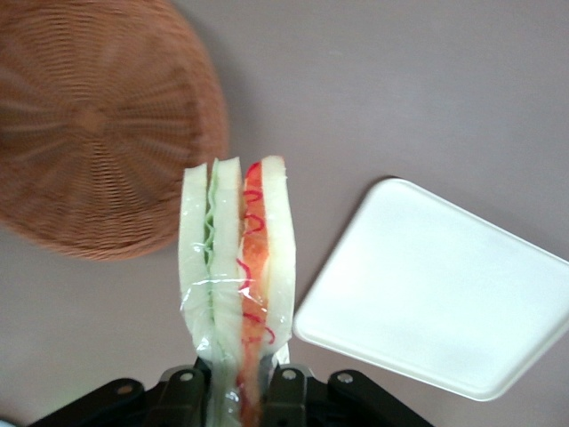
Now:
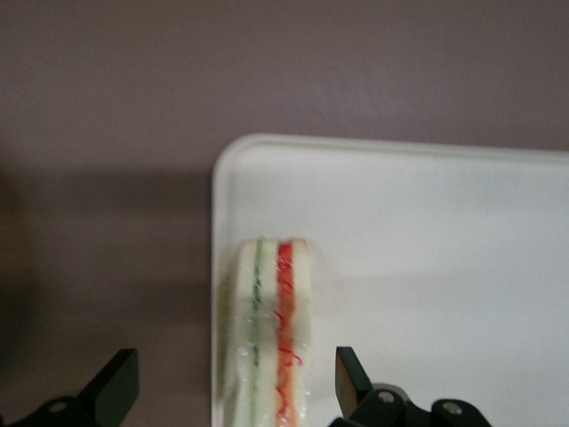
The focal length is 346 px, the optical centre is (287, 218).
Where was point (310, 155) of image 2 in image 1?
[422, 198]
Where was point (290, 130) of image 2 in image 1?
[419, 180]
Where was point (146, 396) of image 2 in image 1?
hidden
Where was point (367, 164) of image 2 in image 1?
[448, 214]
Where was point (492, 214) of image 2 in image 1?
[495, 266]
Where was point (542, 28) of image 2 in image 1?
out of view
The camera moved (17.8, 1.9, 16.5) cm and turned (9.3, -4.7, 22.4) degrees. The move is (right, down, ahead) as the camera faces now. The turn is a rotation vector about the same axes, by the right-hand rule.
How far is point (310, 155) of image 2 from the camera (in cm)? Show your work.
Same point in image 1: (422, 198)
Lens distortion: small
Corrected for the turn = (422, 198) rotated by (-9.3, 4.7, -22.4) degrees = (446, 196)
Disparity in x = 446 - 310 = 136 px
Pixels from centre = 446 - 287 = 159 px
Depth = (focal length * move right - pixels from centre * move ahead) / disparity = (346 * 17.8 - 159 * 16.5) / 136 = (6158.8 - 2623.5) / 136 = 3535.3 / 136 = 26.0 cm
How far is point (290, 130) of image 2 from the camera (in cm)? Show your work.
Same point in image 1: (419, 180)
Lens distortion: small
Corrected for the turn = (419, 180) rotated by (-9.3, 4.7, -22.4) degrees = (435, 181)
Disparity in x = 435 - 290 = 145 px
Pixels from centre = 435 - 287 = 148 px
Depth = (focal length * move right - pixels from centre * move ahead) / disparity = (346 * 17.8 - 148 * 16.5) / 145 = (6158.8 - 2442) / 145 = 3716.8 / 145 = 25.6 cm
